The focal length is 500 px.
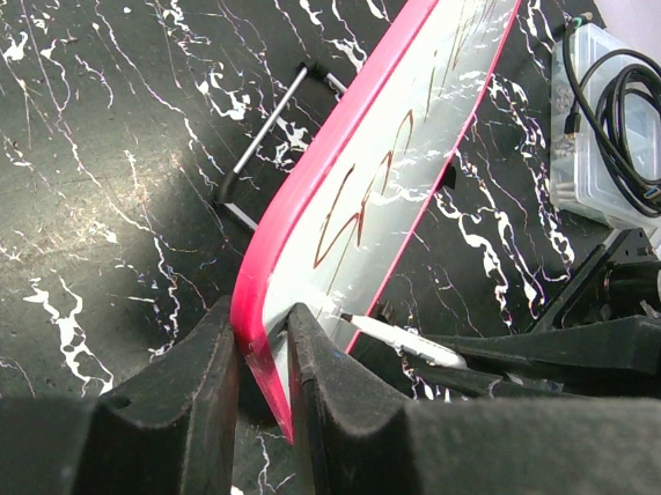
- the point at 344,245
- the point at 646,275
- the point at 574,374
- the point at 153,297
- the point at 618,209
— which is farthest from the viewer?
the point at 618,209

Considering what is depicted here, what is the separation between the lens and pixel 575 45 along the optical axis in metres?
0.565

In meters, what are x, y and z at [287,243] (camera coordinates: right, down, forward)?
(-0.009, -0.001, 0.107)

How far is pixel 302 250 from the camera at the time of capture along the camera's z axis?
0.123m

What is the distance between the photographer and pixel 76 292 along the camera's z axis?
0.294m

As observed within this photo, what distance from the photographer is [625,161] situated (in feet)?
1.741

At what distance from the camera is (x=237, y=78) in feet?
1.233

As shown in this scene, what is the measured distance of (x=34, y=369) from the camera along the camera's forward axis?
0.904ft

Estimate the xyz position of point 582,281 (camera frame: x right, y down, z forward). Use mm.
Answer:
(264, 36, 559)

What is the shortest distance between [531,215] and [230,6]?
1.180 feet

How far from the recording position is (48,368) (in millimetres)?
280

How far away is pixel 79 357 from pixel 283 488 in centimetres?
17.0

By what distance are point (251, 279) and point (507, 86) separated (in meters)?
0.518

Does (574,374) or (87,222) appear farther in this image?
(87,222)

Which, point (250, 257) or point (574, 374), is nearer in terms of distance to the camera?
point (250, 257)

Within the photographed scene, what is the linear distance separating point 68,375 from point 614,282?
1.636 feet

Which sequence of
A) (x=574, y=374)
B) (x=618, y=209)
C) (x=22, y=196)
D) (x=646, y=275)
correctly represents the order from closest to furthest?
(x=574, y=374) → (x=22, y=196) → (x=646, y=275) → (x=618, y=209)

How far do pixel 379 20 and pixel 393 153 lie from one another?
12.81 inches

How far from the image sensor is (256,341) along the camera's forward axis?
117 mm

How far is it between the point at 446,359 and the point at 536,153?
1.192 feet

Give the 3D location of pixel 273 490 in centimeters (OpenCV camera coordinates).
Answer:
(-4.0, 17.2, 34.9)

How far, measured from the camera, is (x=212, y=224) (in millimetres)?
349

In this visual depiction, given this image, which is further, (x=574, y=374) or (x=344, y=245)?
(x=574, y=374)
